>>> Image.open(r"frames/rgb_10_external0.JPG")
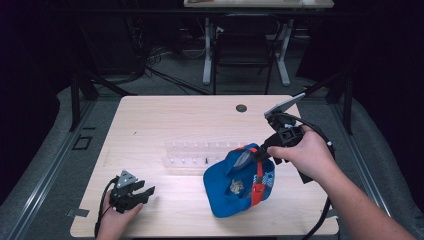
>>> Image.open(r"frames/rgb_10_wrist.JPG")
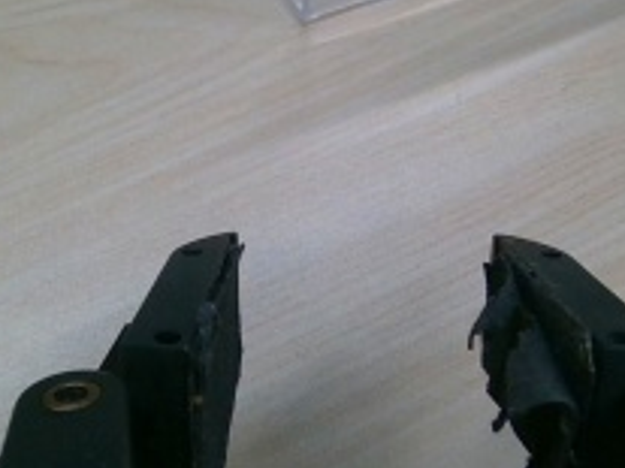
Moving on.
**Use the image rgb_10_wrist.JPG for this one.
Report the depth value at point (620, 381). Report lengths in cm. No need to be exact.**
Roughly 7 cm.

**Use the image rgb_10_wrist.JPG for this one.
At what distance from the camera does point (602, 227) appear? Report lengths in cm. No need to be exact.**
Close to 15 cm.

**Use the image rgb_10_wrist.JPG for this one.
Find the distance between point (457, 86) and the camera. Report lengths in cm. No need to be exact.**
Depth: 17 cm.

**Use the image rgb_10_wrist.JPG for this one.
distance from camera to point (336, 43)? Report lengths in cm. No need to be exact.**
Approximately 17 cm.

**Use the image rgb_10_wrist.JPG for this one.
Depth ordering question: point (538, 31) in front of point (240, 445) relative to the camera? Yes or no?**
No

